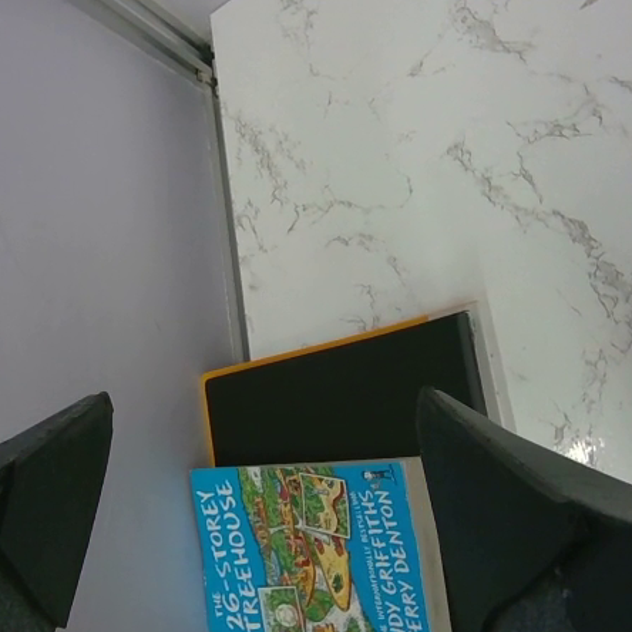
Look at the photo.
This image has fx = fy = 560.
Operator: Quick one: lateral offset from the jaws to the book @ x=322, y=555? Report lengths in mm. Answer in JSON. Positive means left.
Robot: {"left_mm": -37}
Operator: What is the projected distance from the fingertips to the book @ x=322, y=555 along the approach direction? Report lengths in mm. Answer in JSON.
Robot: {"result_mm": 39}
